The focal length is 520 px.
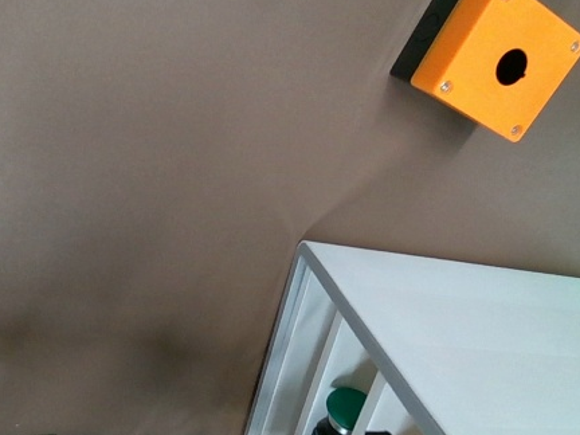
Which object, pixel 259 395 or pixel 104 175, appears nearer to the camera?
pixel 104 175

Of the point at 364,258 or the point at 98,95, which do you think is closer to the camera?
the point at 98,95

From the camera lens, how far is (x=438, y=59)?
336 millimetres

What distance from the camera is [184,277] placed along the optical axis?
404mm

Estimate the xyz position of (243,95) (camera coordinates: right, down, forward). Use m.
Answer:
(-0.032, -0.082, 0.358)

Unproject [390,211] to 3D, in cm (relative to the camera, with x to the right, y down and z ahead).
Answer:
(8.0, -0.4, 42.9)

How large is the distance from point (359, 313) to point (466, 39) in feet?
0.57

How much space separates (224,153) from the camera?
1.217 feet

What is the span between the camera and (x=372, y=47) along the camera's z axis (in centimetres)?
36.9

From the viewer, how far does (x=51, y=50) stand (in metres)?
0.31

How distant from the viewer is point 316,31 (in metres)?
0.35

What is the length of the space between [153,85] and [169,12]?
0.149 ft

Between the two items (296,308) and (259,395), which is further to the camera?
(259,395)

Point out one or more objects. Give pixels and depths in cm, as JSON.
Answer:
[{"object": "green-capped button", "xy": [345, 406], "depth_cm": 36.6}, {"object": "orange box", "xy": [492, 57], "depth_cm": 32.7}]

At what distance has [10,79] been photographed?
0.31m

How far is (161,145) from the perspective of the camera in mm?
356

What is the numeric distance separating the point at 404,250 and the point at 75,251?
26.7 centimetres

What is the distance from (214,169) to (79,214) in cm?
10.1
